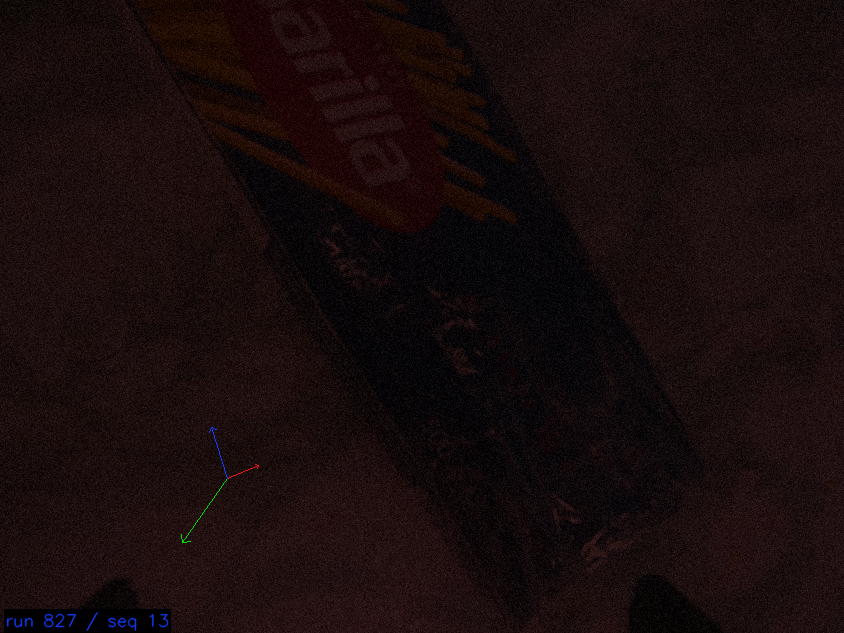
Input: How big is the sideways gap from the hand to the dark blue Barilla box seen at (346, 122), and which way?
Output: left by 0.7 cm
